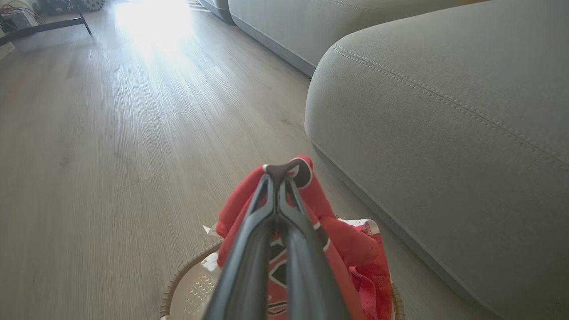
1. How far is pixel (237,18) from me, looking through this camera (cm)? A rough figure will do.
134 cm
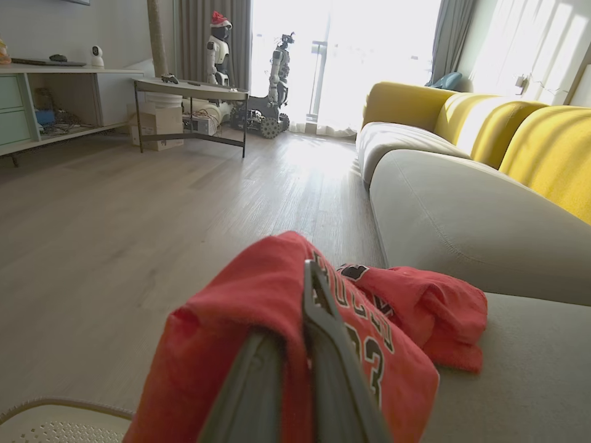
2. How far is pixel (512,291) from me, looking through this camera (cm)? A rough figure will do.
59 cm
